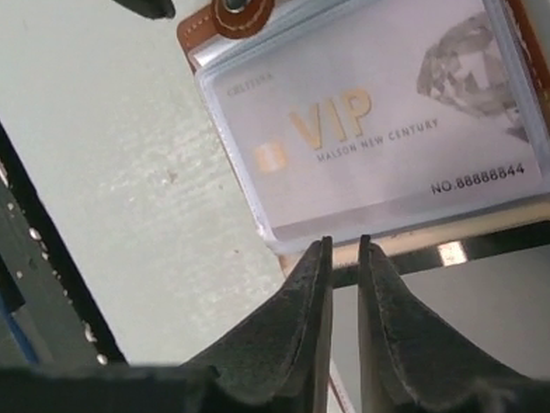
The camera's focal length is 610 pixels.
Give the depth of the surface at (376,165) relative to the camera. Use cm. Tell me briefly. 15.9 centimeters.
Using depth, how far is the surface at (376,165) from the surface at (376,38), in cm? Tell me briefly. Roughly 3.3 centimeters in a straight line.
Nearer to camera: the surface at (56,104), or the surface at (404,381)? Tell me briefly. Closer: the surface at (404,381)
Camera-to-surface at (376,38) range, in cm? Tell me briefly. The camera is 14.6 centimeters from the surface at (376,38).
